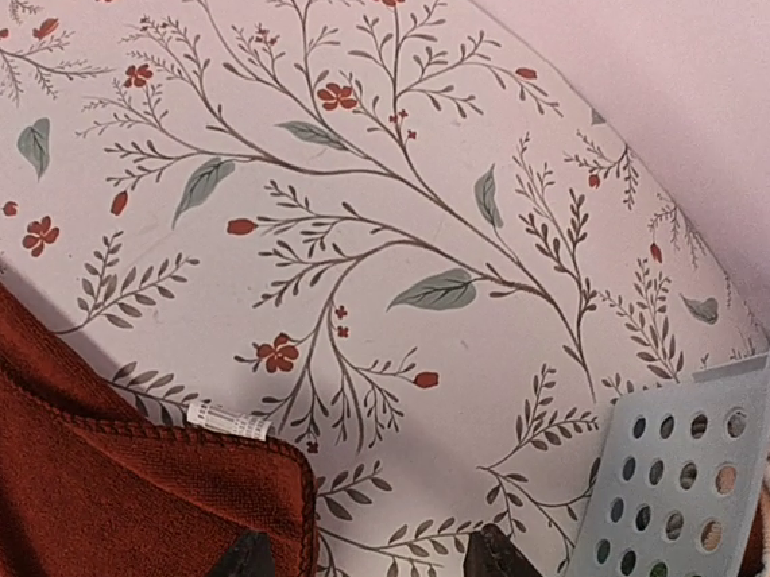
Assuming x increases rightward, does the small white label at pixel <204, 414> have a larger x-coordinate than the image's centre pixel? no
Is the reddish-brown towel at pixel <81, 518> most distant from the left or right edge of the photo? right
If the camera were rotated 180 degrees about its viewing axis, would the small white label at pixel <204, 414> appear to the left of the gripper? no
